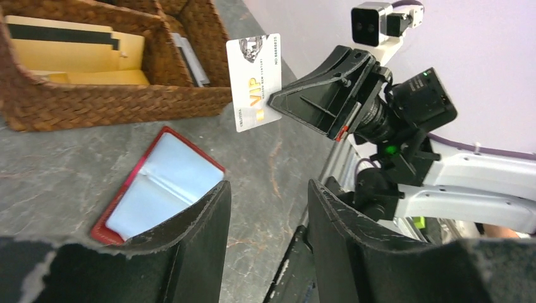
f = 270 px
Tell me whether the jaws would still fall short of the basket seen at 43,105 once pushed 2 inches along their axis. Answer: Yes.
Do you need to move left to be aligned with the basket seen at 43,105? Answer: Yes.
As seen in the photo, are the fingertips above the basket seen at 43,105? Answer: No.
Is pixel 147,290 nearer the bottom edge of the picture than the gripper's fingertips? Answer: Yes.
